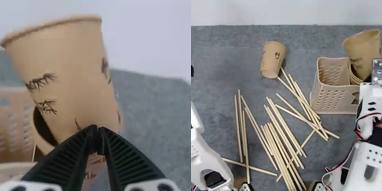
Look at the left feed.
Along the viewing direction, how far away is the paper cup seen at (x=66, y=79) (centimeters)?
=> 12.7 cm
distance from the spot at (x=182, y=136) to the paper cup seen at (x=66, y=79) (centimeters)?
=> 33.7 cm
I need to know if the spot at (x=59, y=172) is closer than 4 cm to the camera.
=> No
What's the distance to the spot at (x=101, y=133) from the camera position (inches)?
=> 4.7 in
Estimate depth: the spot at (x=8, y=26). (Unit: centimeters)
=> 40.5 cm
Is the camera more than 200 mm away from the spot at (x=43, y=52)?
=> No
